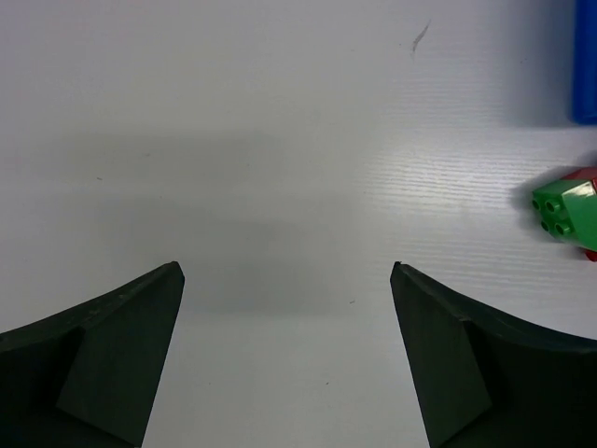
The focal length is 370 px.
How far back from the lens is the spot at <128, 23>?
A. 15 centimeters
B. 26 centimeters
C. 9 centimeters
B.
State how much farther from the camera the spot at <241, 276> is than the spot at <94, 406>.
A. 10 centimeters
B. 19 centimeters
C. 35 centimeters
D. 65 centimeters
B.
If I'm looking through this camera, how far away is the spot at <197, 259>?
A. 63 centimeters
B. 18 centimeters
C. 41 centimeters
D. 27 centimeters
D.
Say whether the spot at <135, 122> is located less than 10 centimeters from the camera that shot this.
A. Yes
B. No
B.
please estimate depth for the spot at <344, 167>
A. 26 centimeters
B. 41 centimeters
A.
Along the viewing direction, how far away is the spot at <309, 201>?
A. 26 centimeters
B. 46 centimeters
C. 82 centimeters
A.
